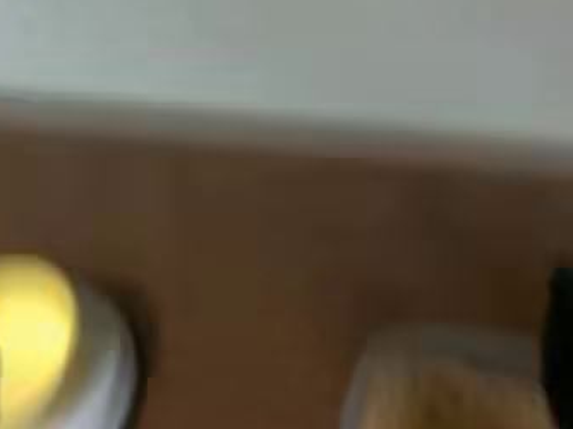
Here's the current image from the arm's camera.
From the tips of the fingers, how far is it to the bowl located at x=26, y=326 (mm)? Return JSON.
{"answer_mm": 329}
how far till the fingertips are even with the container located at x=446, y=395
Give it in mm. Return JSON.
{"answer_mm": 155}
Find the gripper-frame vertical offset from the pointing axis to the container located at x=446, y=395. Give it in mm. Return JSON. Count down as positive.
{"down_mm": 195}
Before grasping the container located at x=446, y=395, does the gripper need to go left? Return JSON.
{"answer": false}
